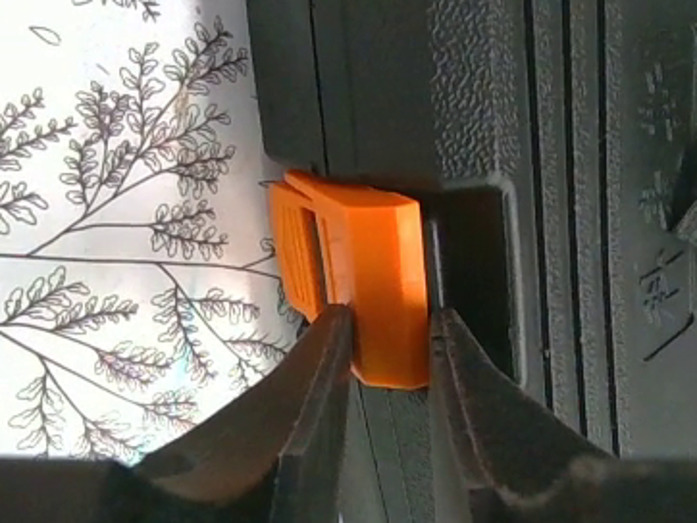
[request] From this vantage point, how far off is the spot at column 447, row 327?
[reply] The spot at column 447, row 327 sits about 12.7 cm away.
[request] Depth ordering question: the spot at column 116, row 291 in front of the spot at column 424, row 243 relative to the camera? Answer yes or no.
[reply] no
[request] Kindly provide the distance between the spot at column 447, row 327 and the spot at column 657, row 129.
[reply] Looks like 8.0 cm.
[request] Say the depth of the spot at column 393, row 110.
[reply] It's roughly 13.1 cm from the lens.
